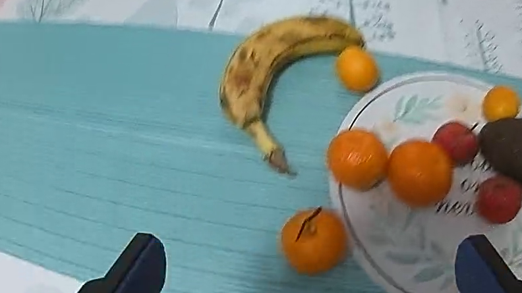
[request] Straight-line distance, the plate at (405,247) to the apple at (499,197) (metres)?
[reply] Roughly 0.073 metres.
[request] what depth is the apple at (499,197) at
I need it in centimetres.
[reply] Roughly 24.8 centimetres.
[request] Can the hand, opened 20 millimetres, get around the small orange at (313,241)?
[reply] No.
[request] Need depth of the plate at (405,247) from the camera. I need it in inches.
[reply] Roughly 10.0 inches.
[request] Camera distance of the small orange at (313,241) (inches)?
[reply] Roughly 8.8 inches.
